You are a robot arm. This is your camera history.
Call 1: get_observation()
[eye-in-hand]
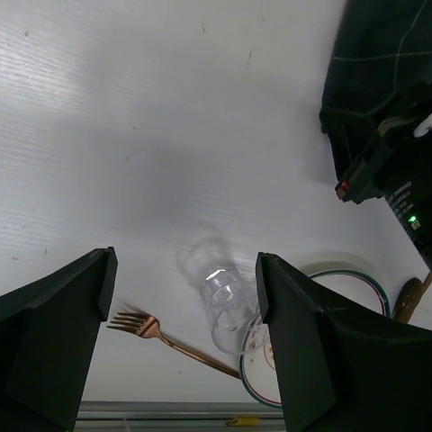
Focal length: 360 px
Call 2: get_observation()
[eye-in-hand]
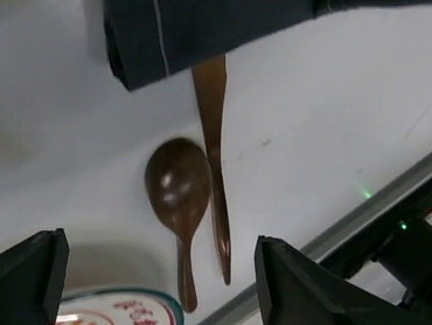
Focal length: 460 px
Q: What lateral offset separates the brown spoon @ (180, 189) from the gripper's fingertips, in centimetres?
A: right 0.7
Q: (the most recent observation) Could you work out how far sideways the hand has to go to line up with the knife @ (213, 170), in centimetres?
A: right 2.3
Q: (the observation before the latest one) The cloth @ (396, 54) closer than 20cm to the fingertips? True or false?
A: false
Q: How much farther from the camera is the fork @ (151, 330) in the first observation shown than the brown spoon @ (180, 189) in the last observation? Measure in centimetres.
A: 16.7
